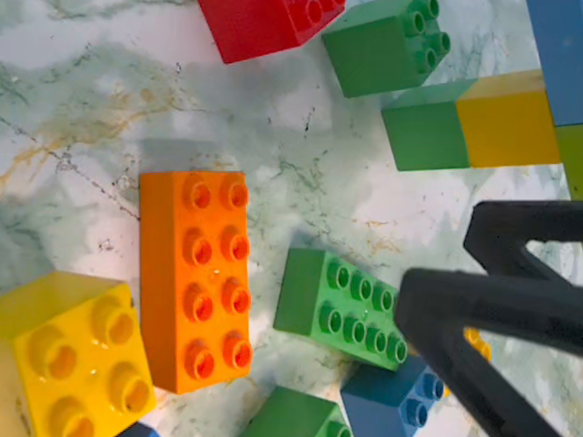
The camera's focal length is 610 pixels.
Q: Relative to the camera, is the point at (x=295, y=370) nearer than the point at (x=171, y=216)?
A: No
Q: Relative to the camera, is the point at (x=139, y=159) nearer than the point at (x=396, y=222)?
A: Yes
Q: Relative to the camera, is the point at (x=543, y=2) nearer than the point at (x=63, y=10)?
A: No
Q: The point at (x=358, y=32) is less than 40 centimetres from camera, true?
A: Yes
